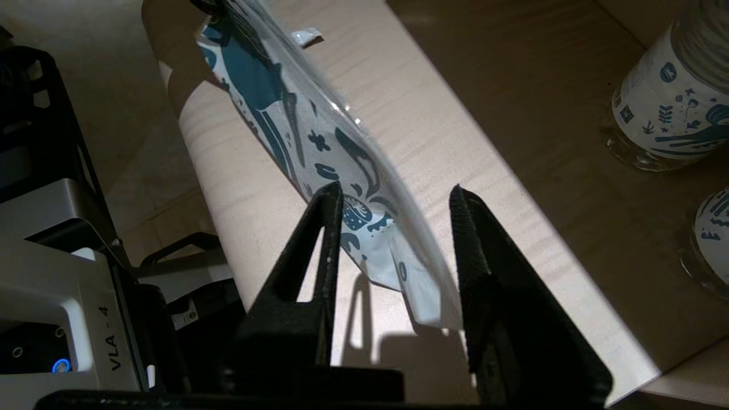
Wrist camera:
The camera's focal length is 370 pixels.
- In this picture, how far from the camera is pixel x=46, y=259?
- ~0.300 m
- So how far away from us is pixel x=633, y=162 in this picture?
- ~0.246 m
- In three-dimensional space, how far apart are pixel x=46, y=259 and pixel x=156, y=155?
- ~1.000 m
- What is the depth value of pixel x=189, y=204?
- ~1.112 m
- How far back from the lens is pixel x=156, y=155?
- ~1.189 m
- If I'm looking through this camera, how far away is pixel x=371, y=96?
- ~0.289 m
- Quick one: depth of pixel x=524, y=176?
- ~0.255 m
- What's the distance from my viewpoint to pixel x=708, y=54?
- ~0.174 m
